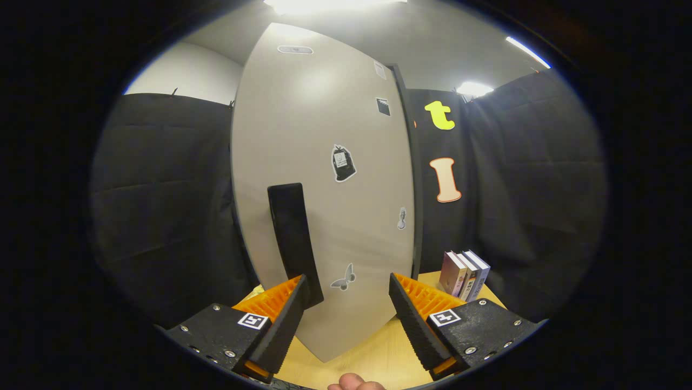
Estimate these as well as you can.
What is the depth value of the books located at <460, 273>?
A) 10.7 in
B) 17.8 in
B
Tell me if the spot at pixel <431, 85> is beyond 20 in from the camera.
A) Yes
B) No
A
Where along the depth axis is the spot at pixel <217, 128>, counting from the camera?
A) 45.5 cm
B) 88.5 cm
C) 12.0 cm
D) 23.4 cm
B
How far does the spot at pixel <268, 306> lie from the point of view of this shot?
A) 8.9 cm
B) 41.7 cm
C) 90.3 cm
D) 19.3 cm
A
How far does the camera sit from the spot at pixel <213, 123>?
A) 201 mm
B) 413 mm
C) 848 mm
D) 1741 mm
C
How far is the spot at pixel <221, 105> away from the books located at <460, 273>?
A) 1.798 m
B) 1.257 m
A
